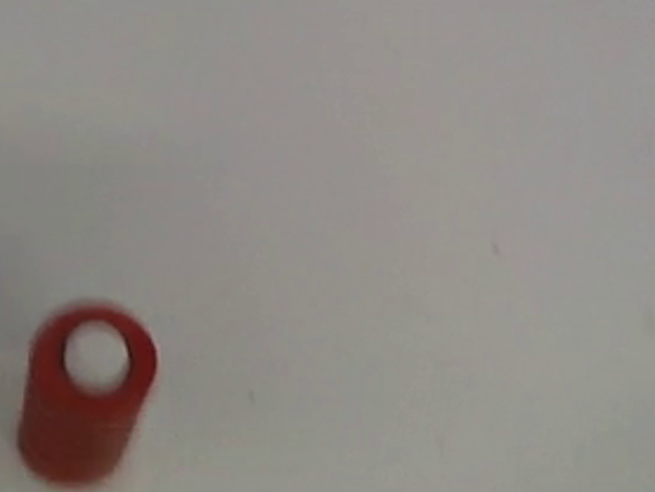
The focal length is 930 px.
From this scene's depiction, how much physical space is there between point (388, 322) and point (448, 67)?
133 mm

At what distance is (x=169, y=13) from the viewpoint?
366mm

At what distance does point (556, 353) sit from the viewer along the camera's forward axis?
1.120 feet

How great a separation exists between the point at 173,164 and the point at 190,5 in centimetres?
8.0

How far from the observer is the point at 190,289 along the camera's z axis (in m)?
0.30

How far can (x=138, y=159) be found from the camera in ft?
1.07

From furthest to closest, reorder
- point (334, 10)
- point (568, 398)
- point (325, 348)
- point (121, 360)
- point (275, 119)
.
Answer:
point (334, 10), point (275, 119), point (568, 398), point (325, 348), point (121, 360)

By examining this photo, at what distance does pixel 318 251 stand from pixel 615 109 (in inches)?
6.86

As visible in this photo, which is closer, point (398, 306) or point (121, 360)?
point (121, 360)

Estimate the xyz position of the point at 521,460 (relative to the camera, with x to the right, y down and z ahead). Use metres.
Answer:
(0.064, 0.071, 0.314)

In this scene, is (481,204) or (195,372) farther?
(481,204)

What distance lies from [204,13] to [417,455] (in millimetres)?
193

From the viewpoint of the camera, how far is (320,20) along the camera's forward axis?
0.39 metres

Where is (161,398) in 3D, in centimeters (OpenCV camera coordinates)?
(-5.1, 4.6, 28.3)

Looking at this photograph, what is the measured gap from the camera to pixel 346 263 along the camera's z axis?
331mm

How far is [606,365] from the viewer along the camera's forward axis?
34.5 centimetres

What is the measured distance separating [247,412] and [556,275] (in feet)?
0.46

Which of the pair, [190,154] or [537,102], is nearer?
[190,154]

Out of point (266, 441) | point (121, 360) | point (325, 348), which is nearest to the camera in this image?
point (121, 360)

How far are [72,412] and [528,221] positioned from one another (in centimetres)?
21.6

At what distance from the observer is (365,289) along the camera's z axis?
1.077 feet

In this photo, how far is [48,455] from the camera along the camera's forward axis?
0.773ft

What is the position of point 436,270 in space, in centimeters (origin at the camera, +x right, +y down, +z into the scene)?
(3.9, 0.9, 34.3)
